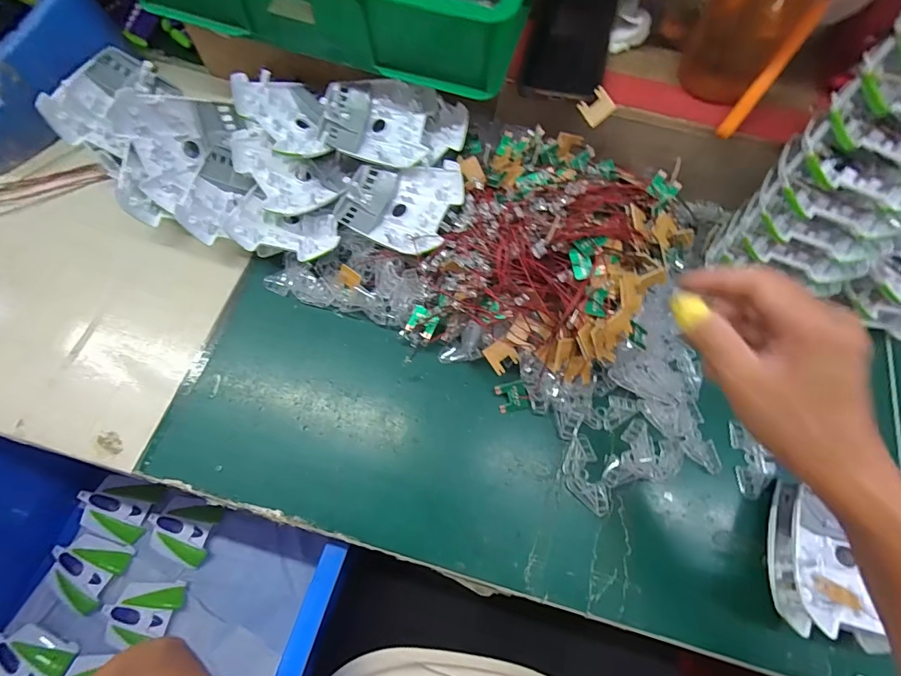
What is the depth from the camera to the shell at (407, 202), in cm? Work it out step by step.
Opposite edges: (337, 203), (463, 202)
Real size parallel to the image plane ≈ 11.9 cm
Size in the image = √((463 − 337)² + (203 − 202)²) = 126 px
Focal length ≈ 430 px
Distance = focal length × real size ÷ size in the image = 430 × 11.9 ÷ 126 = 40.6 cm
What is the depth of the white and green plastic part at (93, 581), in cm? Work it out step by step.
Opposite edges: (53, 563), (129, 562)
Real size parallel to the image plane ≈ 11.3 cm
Size in the image = √((129 − 53)² + (563 − 562)²) = 76 px
Distance = focal length × real size ÷ size in the image = 430 × 11.3 ÷ 76 = 63.9 cm
